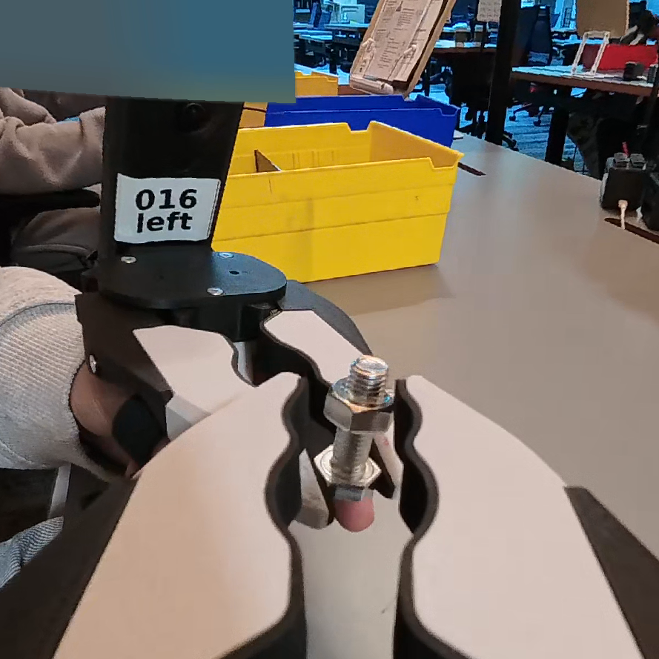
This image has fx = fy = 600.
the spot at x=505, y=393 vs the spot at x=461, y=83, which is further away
The spot at x=461, y=83
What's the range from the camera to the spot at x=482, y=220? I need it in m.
Around 0.752 m
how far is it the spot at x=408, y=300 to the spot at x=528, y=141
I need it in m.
Around 5.143 m
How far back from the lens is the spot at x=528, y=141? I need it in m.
Around 5.188 m
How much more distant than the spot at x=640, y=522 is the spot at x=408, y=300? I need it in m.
Around 0.254 m
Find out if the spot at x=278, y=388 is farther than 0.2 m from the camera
No
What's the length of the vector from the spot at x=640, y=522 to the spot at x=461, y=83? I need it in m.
Around 4.626 m
